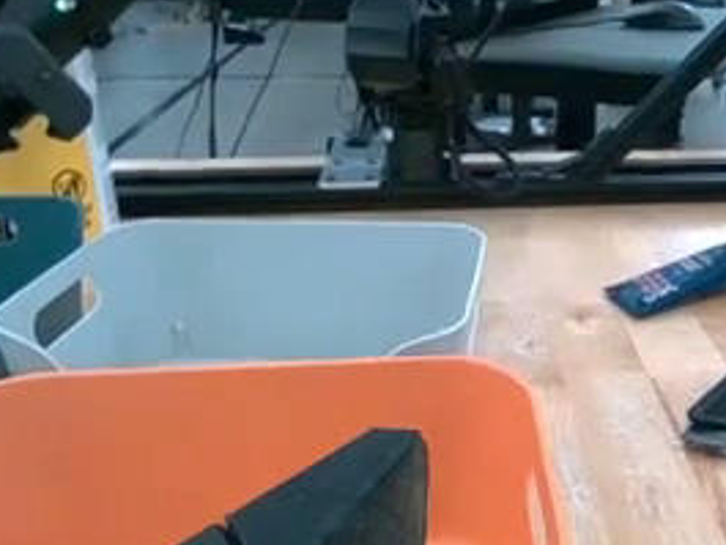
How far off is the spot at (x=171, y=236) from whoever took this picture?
0.504 metres.
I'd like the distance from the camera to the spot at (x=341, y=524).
0.076 metres.
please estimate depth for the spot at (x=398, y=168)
0.761 metres.
